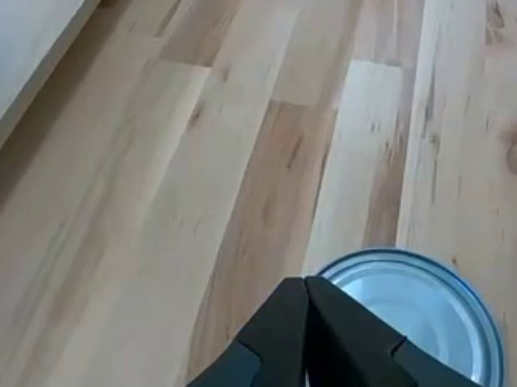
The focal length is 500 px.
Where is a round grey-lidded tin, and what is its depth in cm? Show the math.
Position in the image: (404, 286)
Edges: (359, 253), (503, 358)
Span in the image = √((503 - 359)² + (358 - 253)²) = 178 px
True span ≈ 7.0 cm
Depth = focal length × true span / span in the image = 500 × 7.0 / 178 = 19.7 cm
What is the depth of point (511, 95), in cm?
31.3
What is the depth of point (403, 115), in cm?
30.4
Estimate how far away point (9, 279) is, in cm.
24.7
